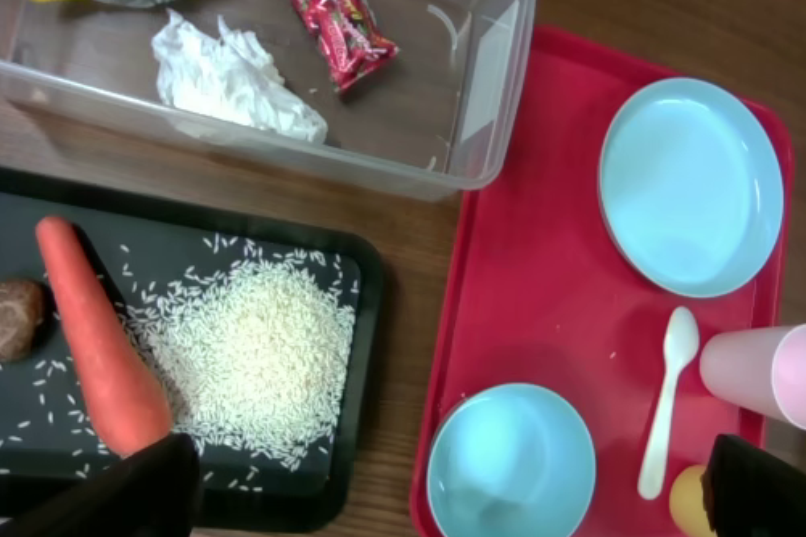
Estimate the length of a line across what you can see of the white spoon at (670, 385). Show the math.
True span ≈ 15.6 cm
Edges: (643, 496), (689, 311)
Span in pixels = √((689 − 643)² + (496 − 311)²) = 191 px
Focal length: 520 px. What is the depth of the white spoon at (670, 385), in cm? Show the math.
Distance from the camera = focal length × true span / span in pixels = 520 × 15.6 / 191 = 42.5 cm
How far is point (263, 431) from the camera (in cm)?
34.3
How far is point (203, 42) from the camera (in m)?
0.322
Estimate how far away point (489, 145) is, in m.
0.306
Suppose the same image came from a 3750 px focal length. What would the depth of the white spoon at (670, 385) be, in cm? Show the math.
Distance from the camera = focal length × true span / span in pixels = 3750 × 15.6 / 191 = 306.3 cm
